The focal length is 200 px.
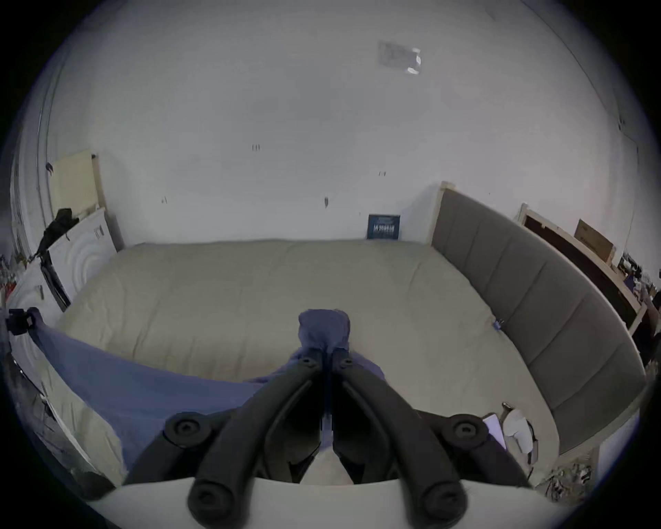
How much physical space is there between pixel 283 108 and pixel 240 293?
81.5 cm

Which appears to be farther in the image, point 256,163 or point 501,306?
point 256,163

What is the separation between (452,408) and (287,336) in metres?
0.446

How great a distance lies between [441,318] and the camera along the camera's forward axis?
516 mm

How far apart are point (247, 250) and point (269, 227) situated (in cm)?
18.9

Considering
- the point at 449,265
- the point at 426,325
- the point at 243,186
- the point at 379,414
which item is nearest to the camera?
the point at 379,414

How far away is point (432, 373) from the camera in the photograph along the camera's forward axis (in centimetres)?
38.3

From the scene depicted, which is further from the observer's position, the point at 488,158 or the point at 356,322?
the point at 488,158

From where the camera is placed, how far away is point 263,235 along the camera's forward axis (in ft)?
3.348

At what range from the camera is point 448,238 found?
79.8 centimetres

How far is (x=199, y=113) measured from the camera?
0.634 meters

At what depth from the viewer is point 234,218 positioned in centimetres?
95.7

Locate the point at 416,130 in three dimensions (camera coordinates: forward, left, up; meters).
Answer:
(0.753, -0.418, 0.656)

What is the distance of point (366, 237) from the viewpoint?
1.059 m

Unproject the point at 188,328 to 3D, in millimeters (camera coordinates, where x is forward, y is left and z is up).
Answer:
(471, 426, -190)

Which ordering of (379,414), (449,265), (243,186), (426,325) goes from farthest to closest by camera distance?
(243,186)
(449,265)
(426,325)
(379,414)

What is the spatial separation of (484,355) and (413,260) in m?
0.503

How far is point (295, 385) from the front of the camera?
73 millimetres

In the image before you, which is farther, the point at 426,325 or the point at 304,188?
the point at 304,188

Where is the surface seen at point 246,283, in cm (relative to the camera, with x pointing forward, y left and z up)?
(66.6, 30.3, -6.8)

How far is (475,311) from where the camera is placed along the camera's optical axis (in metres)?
0.507

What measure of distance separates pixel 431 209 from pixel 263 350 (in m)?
1.046

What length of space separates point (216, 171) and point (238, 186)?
15.0 cm
